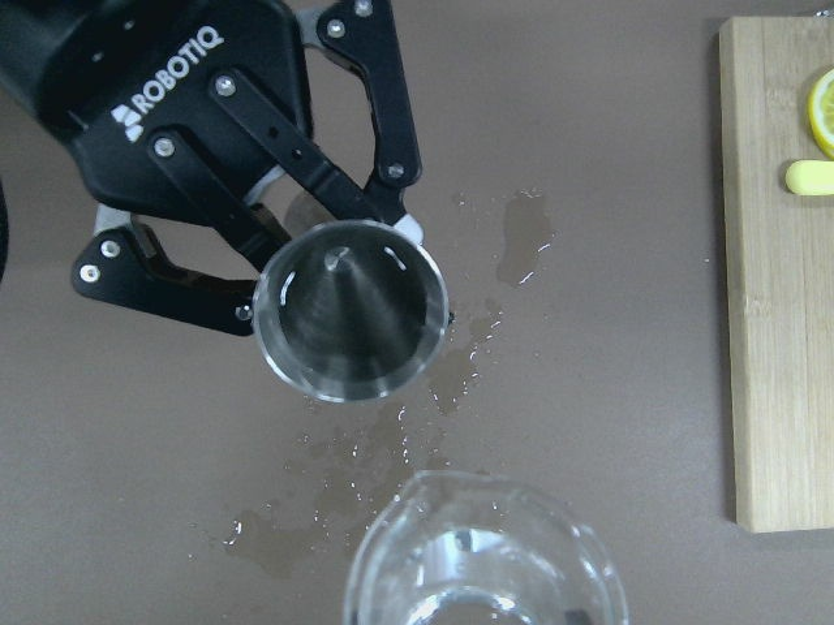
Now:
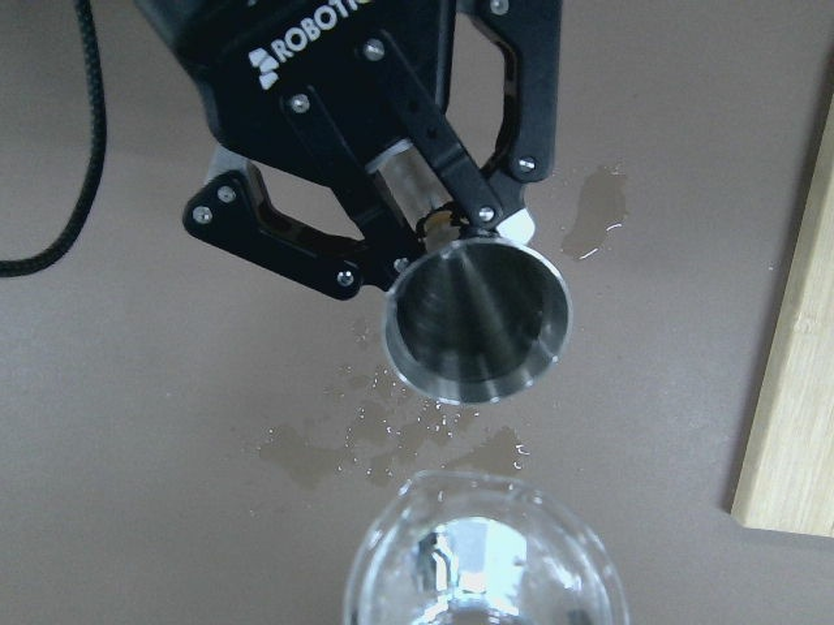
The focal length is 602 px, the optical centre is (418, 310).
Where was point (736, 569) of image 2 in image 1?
[760, 584]
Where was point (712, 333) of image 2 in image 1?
[667, 335]
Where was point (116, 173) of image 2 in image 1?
[44, 280]
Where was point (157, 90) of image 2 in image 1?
[76, 194]
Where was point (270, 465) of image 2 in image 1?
[239, 559]
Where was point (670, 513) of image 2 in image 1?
[674, 534]
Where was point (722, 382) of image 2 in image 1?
[691, 383]
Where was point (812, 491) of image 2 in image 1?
[813, 480]
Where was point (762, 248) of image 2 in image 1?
[694, 242]
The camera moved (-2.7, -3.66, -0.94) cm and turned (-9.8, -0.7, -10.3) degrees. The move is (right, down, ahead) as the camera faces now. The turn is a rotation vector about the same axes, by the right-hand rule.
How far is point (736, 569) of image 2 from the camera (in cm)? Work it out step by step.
In image 1: (760, 584)
Lens distortion: small
Corrected for the turn = (760, 584) rotated by (9.8, 0.7, 10.3) degrees = (704, 522)
Parallax in y = 522 − 569 = -47 px
Pixels from centre = 522 − 310 = 212 px
Depth = (focal length × move down − pixels from centre × move ahead) ÷ parallax = (602 × (-3.66) − 212 × (-0.94)) ÷ (-47) = (-2203.32 − (-199.28)) ÷ (-47) = -2004.04 ÷ (-47) = 42.6 cm
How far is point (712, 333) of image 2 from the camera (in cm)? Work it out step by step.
In image 1: (667, 335)
Lens distortion: small
Corrected for the turn = (667, 335) rotated by (9.8, 0.7, 10.3) degrees = (677, 277)
Parallax in y = 277 − 333 = -56 px
Pixels from centre = 277 − 310 = -33 px
Depth = (focal length × move down − pixels from centre × move ahead) ÷ parallax = (602 × (-3.66) − (-33) × (-0.94)) ÷ (-56) = (-2203.32 − 31.02) ÷ (-56) = -2234.34 ÷ (-56) = 39.9 cm
